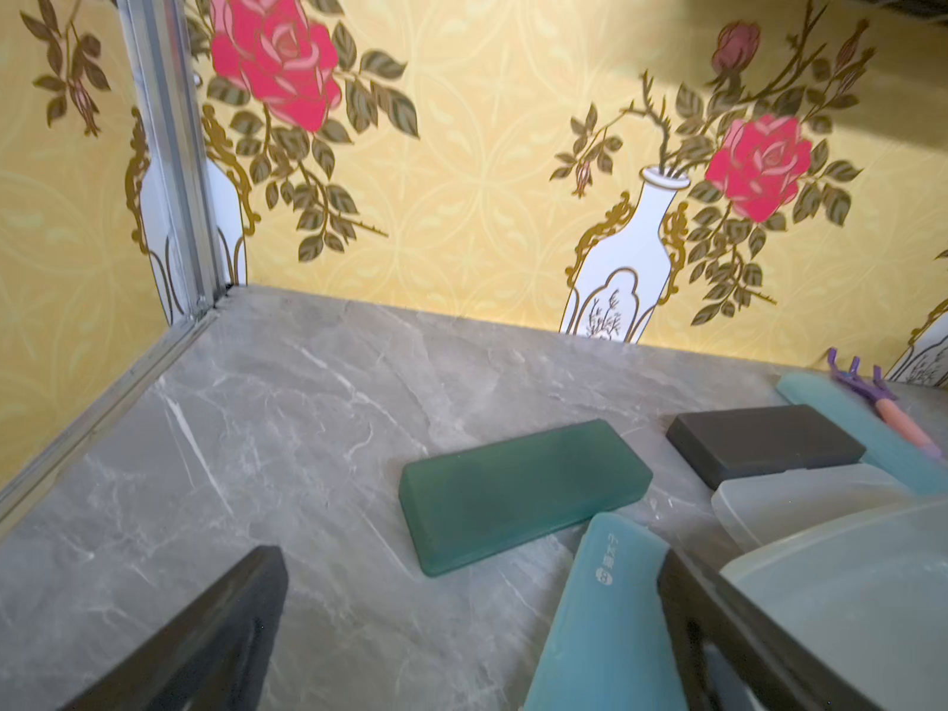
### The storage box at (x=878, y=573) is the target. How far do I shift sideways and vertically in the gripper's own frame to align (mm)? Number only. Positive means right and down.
311, 190

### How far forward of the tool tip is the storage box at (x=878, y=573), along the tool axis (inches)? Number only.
5.1

